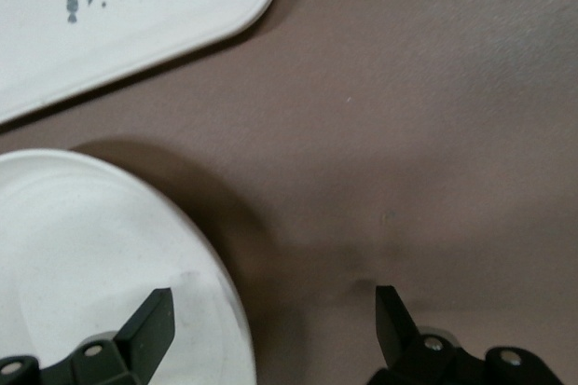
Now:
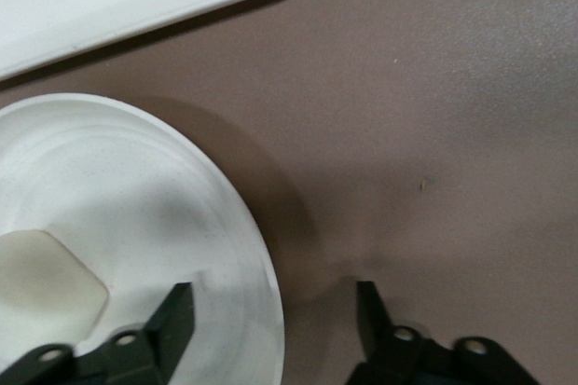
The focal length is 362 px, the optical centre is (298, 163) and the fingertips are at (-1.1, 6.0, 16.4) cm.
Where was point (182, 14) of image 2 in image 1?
[141, 66]
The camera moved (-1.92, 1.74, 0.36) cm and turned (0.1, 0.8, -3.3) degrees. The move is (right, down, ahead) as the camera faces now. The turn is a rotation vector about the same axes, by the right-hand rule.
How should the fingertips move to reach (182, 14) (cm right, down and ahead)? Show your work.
Match in image 1: (141, 66)
Lens distortion: small
Without the rotation = (141, 66) rotated by (-0.1, -0.8, 3.3) degrees = (141, 57)
Shift in y = 57 - 14 = 43 px
Pixels from centre = 57 - 163 = -106 px
Depth = (focal length × move down - pixels from centre × move ahead) / shift = (362 × 1.74 - (-106) × 0.36) / 43 = (629.88 - (-38.16)) / 43 = 668.04 / 43 = 15.5 cm
Right of the camera = (x - centre x) × depth / focal length = (182 - 298) × 15.5 / 362 = -5.0 cm
Down from the camera = (y - centre y) × depth / focal length = (14 - 163) × 15.5 / 362 = -6.4 cm
Offset = (right, down, depth) - fingertips = (-5.0, -6.4, 15.5) - (-1.1, 6.0, 16.4) = (-3.9, -12.4, -0.9) cm
Between the fingers? no
